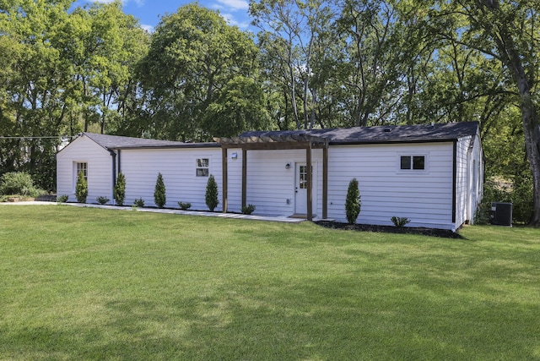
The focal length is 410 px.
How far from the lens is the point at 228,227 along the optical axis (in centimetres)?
996

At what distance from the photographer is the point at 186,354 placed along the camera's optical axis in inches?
124

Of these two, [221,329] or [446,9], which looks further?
[446,9]

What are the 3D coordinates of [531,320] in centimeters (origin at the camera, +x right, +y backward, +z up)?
(251, -392, -134)

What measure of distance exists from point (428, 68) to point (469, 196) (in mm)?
11809

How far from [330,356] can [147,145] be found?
13.8 m

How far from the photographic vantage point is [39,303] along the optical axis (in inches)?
166

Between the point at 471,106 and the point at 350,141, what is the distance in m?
11.1

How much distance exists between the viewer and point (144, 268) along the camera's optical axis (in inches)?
225

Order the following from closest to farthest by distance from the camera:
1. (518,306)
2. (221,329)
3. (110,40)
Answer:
(221,329) < (518,306) < (110,40)

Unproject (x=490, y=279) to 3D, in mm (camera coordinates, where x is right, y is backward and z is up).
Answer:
(2936, -5441, -1314)

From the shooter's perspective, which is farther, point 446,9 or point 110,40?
point 110,40

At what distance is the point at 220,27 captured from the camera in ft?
89.0

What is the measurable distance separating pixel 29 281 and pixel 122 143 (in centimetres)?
1333

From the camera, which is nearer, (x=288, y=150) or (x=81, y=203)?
(x=288, y=150)

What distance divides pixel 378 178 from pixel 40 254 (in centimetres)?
838

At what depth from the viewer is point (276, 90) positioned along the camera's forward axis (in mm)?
28609

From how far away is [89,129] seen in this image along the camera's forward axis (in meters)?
39.5

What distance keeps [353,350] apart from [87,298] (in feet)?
9.35

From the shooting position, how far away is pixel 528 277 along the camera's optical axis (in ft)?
18.4

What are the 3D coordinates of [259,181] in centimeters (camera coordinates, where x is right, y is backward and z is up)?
(-35, -1342, -3)

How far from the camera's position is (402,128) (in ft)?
41.9

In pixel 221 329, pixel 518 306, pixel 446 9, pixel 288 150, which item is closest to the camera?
pixel 221 329
